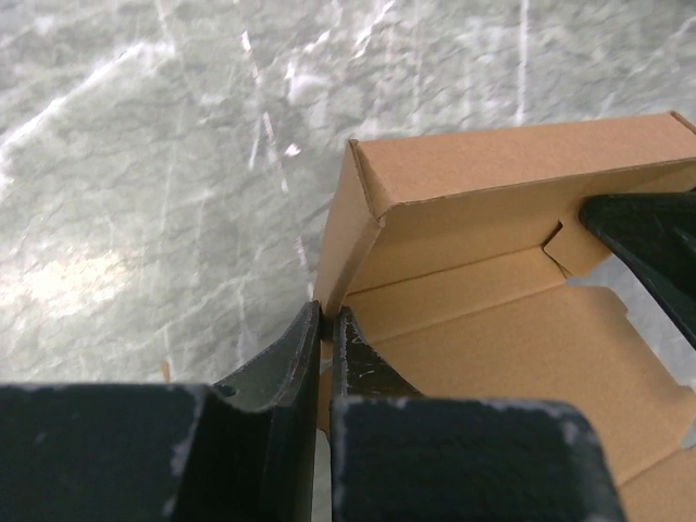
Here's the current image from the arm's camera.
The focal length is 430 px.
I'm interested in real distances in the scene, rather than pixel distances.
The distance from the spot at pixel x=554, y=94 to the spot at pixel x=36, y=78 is 28.6 centimeters.
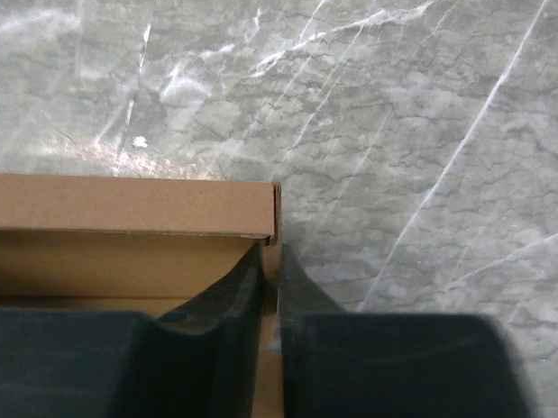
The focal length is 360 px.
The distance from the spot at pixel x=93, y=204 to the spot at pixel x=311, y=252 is 10.6 centimeters.
